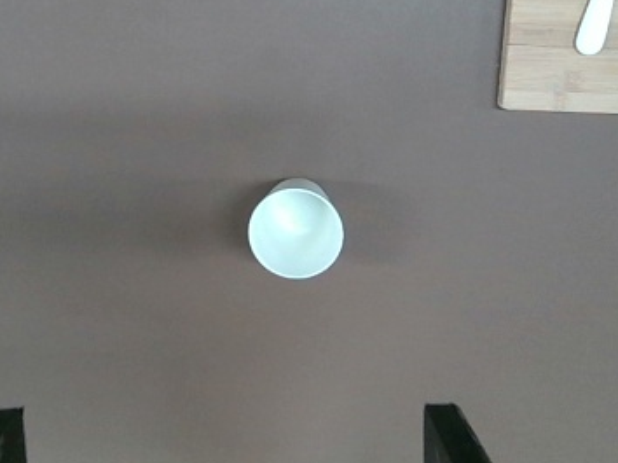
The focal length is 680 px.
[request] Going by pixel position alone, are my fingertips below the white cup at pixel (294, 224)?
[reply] yes
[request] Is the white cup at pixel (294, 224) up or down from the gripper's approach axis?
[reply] down
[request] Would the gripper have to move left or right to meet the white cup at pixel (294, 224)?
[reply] right
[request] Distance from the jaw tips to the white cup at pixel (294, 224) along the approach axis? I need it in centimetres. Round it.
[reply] around 44cm
